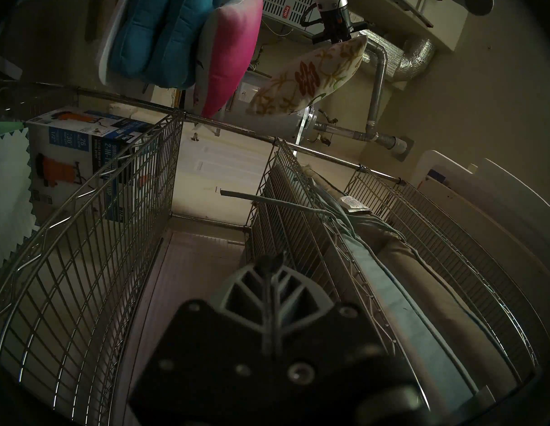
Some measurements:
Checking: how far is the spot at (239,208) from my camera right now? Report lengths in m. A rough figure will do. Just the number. 1.2
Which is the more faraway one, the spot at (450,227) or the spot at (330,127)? spot at (330,127)
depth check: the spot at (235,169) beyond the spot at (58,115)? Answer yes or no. Yes.
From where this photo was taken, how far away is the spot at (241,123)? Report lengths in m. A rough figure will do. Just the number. 2.3
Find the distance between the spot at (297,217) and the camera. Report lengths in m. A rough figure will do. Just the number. 0.5
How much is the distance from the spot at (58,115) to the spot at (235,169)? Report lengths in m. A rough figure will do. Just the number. 1.3
